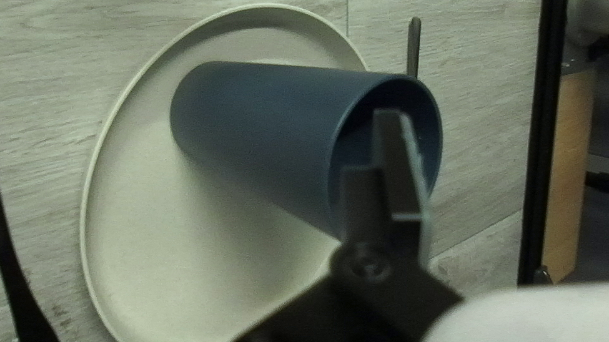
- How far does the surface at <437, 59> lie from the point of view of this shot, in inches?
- Around 23.3 in.
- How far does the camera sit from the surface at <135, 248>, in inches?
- Around 16.5 in.
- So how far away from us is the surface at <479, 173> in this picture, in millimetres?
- Around 686 mm.
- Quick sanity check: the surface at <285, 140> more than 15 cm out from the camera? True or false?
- True.
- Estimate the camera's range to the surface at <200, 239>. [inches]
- Around 17.8 in.
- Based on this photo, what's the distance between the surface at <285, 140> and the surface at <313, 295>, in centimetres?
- Around 21.3 cm.
